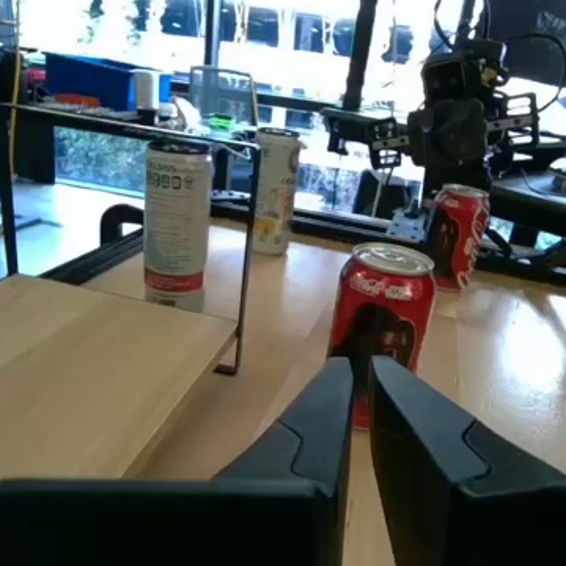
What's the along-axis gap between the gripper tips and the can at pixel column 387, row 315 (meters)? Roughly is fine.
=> 0.20
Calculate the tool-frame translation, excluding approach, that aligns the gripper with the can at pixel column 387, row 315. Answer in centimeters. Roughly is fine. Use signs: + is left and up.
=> (-4, -7)
